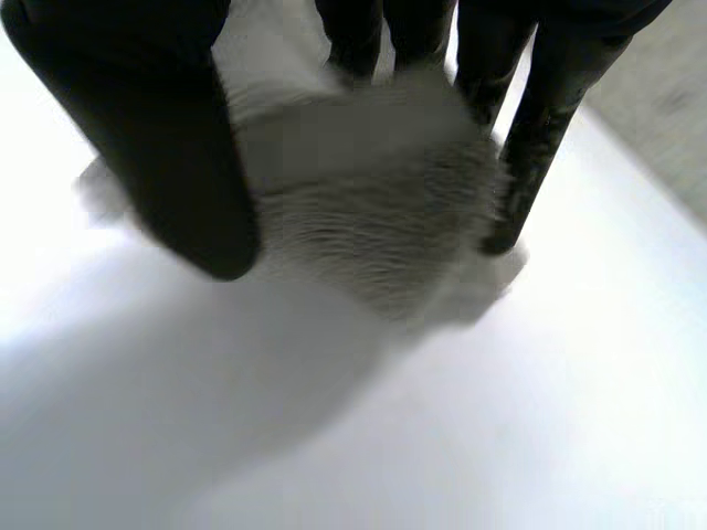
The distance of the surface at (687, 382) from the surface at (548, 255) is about 153 mm.
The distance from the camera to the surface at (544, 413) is 283 mm.
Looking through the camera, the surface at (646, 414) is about 316 mm away.
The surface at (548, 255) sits 350 mm from the camera.
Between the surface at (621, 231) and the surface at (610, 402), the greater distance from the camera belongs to the surface at (621, 231).
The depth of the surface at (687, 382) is 348 mm.
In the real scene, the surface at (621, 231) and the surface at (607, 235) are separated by 28 mm, point to point.
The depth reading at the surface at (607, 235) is 399 mm.
